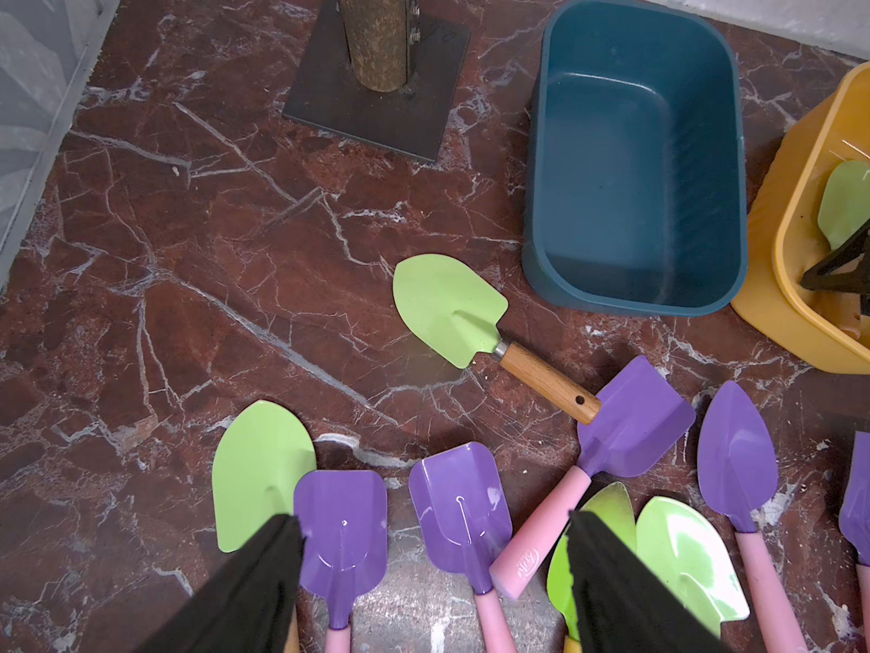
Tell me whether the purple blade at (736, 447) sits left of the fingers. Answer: no
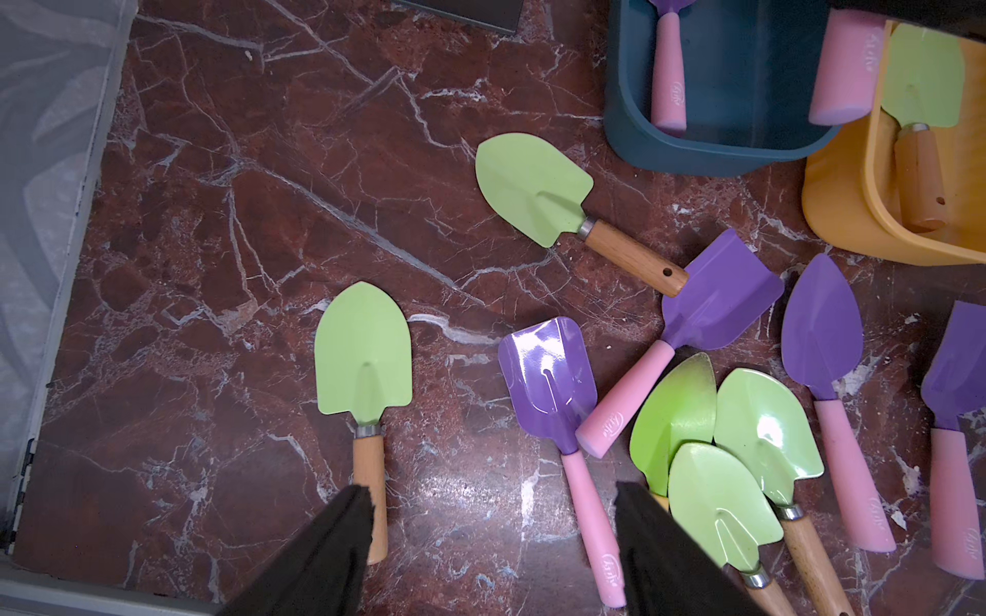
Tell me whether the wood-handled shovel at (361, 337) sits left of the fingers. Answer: yes
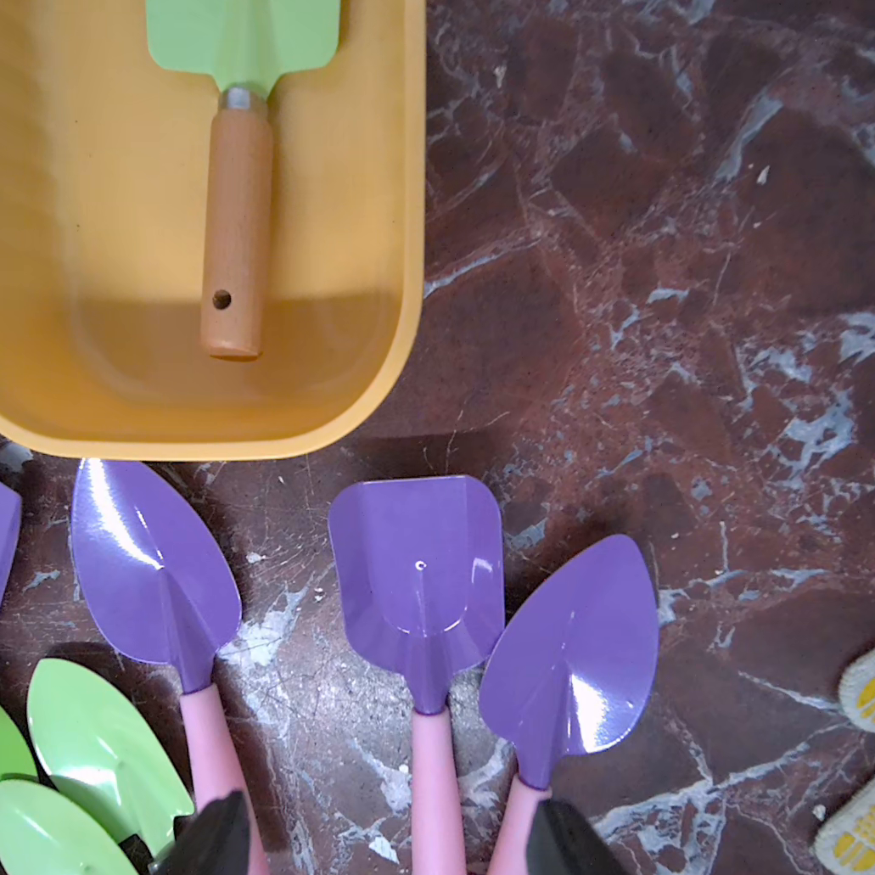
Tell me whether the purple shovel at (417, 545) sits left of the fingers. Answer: no
